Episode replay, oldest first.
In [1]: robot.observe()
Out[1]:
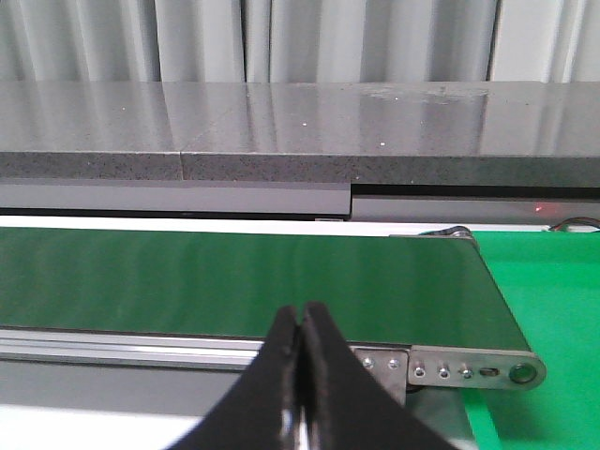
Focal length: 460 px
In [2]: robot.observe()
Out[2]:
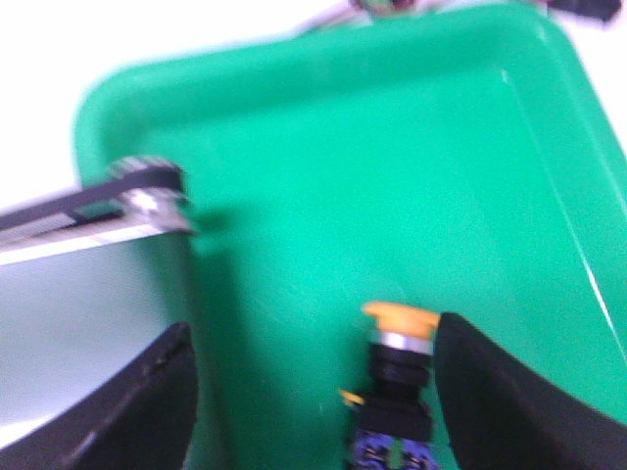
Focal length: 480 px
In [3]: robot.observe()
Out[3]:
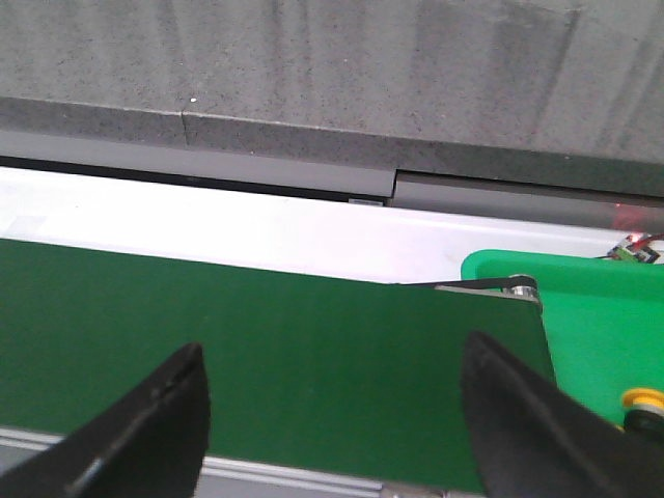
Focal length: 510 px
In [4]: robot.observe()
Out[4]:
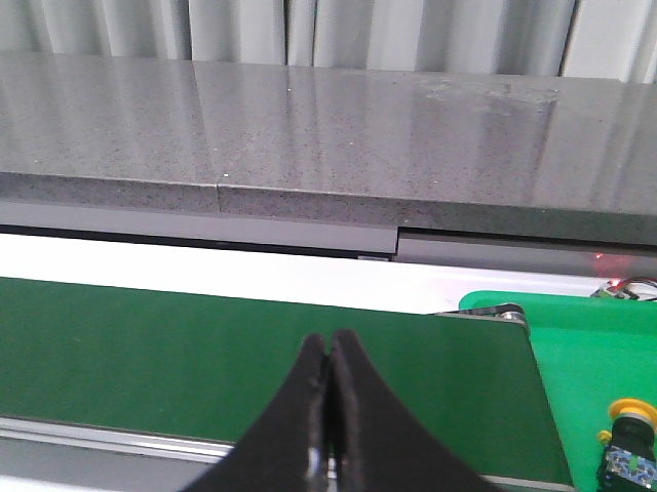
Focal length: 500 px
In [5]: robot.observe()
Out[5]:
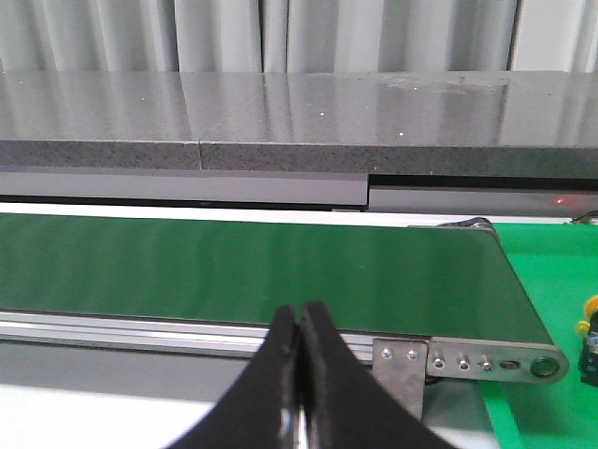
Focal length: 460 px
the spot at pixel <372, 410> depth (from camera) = 2.7 in.
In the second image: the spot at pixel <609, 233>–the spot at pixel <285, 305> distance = 6.6 in.
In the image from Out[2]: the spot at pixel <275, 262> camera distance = 9.6 in.
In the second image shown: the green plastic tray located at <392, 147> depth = 10.6 in.
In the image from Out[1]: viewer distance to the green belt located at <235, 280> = 14.5 in.
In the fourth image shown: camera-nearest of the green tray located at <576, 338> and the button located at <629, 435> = The button.
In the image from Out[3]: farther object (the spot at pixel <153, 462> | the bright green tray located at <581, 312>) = The bright green tray located at <581, 312>.
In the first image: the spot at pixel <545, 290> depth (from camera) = 18.3 in.
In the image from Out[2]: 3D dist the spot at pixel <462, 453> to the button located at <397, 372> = 4.1 in.
